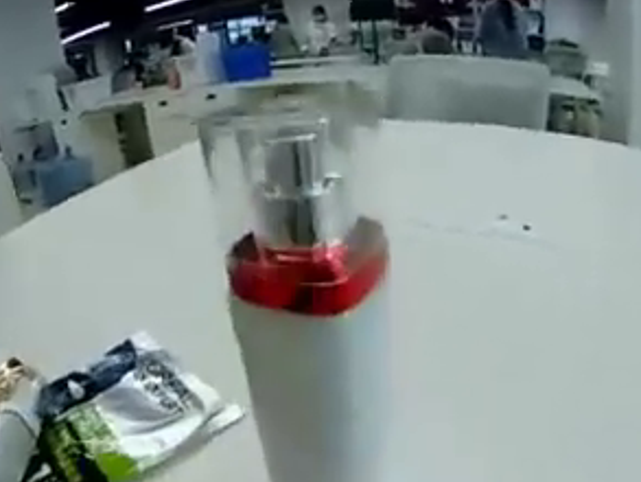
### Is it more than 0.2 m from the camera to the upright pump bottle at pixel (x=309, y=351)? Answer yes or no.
No.

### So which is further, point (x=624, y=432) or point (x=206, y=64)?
Point (x=206, y=64).

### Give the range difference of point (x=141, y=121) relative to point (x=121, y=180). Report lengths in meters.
2.899 m.

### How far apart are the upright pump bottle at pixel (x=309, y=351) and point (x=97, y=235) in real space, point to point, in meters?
0.501 m.

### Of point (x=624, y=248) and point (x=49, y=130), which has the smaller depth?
Point (x=624, y=248).

